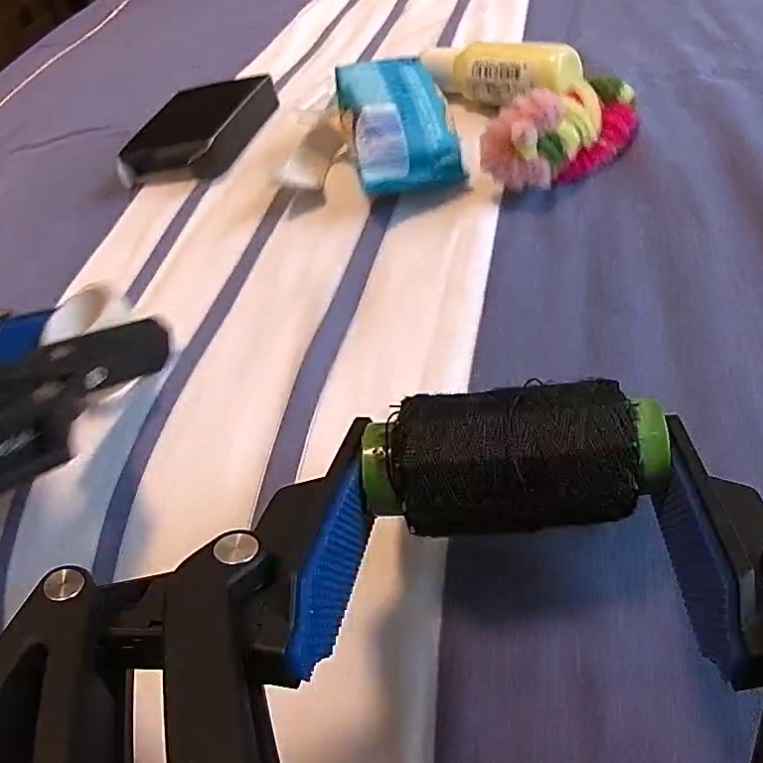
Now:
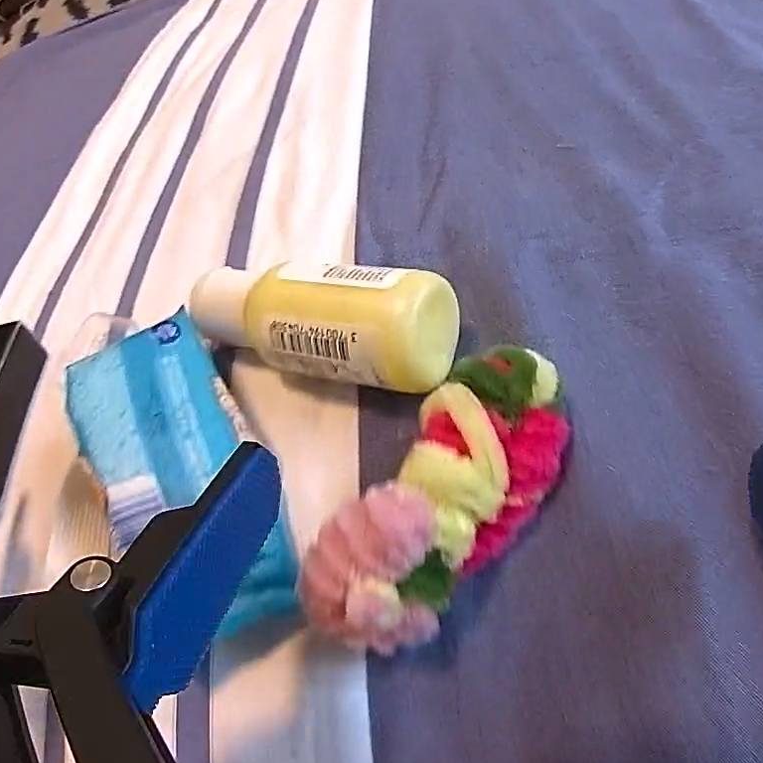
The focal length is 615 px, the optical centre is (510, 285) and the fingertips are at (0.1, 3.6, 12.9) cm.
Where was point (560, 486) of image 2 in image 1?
[629, 148]
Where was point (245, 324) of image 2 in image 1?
[454, 70]
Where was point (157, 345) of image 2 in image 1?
[400, 64]
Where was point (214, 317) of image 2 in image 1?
[433, 66]
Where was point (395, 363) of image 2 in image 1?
[546, 82]
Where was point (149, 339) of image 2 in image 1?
[394, 62]
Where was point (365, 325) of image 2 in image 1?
[531, 61]
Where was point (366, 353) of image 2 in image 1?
[530, 75]
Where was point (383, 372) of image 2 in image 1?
[539, 83]
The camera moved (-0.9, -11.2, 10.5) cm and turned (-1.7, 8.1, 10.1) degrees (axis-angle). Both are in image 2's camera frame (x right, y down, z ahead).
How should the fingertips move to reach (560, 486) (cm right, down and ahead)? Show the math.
In image 1: (629, 148)
Lens distortion: small
Without the rotation = (629, 148) rotated by (1.7, -8.1, -10.1) degrees = (514, 120)
Disparity in y = 120 - 486 = -366 px
Pixels from centre = 120 - 285 = -165 px
Depth = (focal length · move down - pixels from centre · move ahead) / disparity = (615 · (-11.2) - (-165) · 10.5) / (-366) = (-6888 - (-1732.5)) / (-366) = -5155.5 / (-366) = 14.1 cm
Right of the camera ≈ 1.2 cm
Down from the camera ≈ 4.8 cm
From the fingertips = (right, down, depth) - fingertips = (1.2, 4.8, 14.1) - (0.1, 3.6, 12.9) = (1.1, 1.2, 1.2) cm
Between the fingers? maybe
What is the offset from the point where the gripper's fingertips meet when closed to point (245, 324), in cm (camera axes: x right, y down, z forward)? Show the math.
In image 1: (454, 70)
Lens distortion: too large to triangulate
Depth by eye ≈ 16.2 cm
Right of the camera ≈ -7.5 cm
Down from the camera ≈ 1.1 cm
From the fingertips = (right, down, depth) - fingertips = (-7.5, 1.1, 16.2) - (0.1, 3.6, 12.9) = (-7.6, -2.5, 3.3) cm
Between the fingers? no
